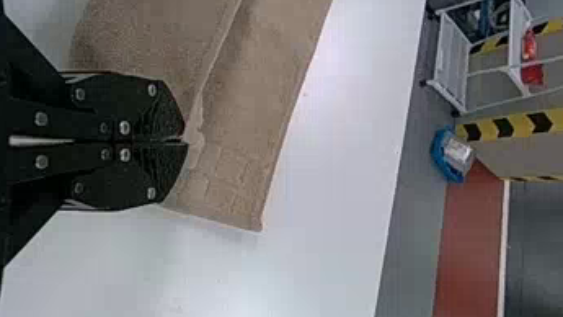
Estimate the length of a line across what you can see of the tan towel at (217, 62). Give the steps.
Physical span ≈ 20.3 cm
Opposite edges: (83, 18), (299, 89)
Span in pixels = √((299 − 83)² + (89 − 18)²) = 227 px
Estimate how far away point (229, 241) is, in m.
0.323
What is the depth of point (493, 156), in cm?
237.9
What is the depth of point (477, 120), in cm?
220.6
